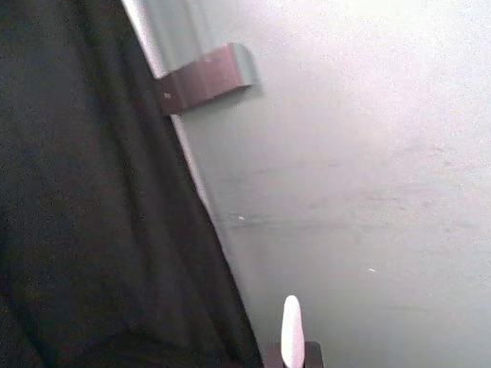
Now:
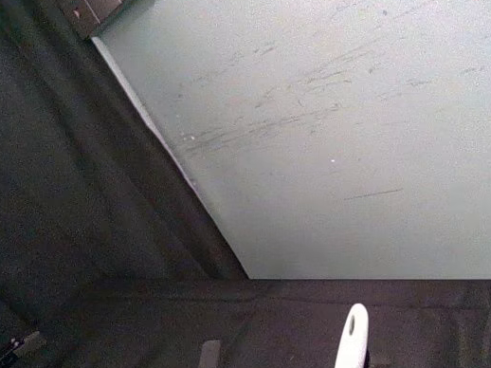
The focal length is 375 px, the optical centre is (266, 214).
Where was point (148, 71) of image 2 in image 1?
[215, 153]
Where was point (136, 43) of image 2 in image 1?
[212, 128]
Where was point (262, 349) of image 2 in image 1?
out of view
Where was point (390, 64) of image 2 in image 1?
[443, 205]
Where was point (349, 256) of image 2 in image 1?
[367, 359]
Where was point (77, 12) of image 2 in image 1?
[166, 95]
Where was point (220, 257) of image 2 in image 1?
[238, 331]
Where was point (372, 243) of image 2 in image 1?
[392, 352]
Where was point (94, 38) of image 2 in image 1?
[173, 116]
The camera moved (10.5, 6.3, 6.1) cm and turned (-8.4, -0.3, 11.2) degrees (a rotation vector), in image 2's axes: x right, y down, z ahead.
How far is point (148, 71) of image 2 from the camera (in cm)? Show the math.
In image 1: (215, 153)
Lens distortion: small
Corrected for the turn = (215, 153) rotated by (8.4, 0.3, -11.2) degrees = (199, 107)
Shift in x = 199 − 148 = 51 px
Pixels from centre = 199 − 266 = -67 px
Depth = (focal length × move right − pixels from centre × move ahead) ÷ shift = (375 × 10.5 − (-67) × 6.1) ÷ 51 = (3937.5 − (-408.7)) ÷ 51 = 4346.2 ÷ 51 = 85.2 cm
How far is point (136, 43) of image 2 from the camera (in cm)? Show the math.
In image 1: (212, 128)
Lens distortion: small
Corrected for the turn = (212, 128) rotated by (8.4, 0.3, -11.2) degrees = (190, 81)
Shift in x = 190 − 136 = 54 px
Pixels from centre = 190 − 266 = -76 px
Depth = (focal length × move right − pixels from centre × move ahead) ÷ shift = (375 × 10.5 − (-76) × 6.1) ÷ 54 = (3937.5 − (-463.6)) ÷ 54 = 4401.1 ÷ 54 = 81.5 cm
